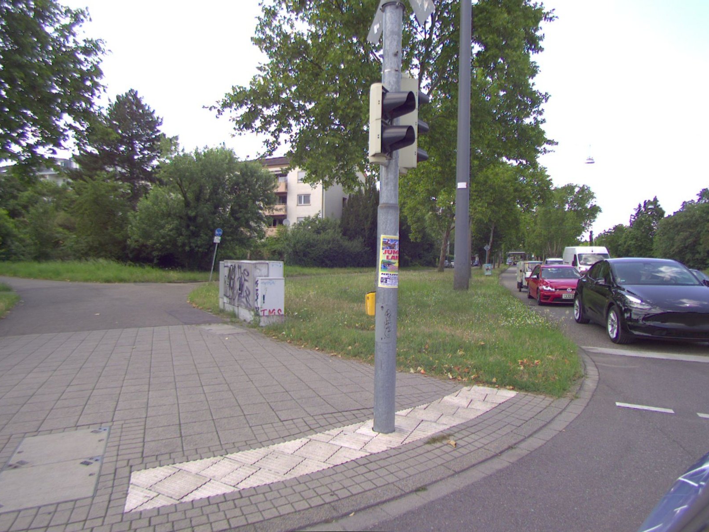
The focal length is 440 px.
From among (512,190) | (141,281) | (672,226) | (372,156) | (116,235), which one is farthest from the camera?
(672,226)

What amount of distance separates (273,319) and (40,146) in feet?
34.6

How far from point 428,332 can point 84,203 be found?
31760mm

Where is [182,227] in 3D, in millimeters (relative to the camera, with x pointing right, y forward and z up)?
(-11072, 27915, 2380)

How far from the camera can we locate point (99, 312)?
38.4ft

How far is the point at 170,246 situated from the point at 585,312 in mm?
23984

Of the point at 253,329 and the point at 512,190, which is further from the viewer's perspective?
the point at 512,190

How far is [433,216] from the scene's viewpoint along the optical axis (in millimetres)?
39332

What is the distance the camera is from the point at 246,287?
10.4 meters

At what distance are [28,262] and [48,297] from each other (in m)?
14.8

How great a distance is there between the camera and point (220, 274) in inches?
482

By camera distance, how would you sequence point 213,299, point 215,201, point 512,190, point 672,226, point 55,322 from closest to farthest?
point 55,322 < point 213,299 < point 215,201 < point 512,190 < point 672,226

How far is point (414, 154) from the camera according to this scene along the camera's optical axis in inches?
162

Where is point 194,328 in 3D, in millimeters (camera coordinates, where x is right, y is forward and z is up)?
(-3461, 9403, -1293)

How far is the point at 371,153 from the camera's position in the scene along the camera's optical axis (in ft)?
12.0

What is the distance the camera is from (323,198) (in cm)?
5239

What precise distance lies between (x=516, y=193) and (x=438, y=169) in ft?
69.0

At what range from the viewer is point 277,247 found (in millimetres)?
49624

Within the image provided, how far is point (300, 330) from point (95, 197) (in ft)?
101

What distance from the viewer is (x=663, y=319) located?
7.82 m

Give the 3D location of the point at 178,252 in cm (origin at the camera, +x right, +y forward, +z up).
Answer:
(-1194, 2945, 86)

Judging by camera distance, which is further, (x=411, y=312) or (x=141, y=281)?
(x=141, y=281)
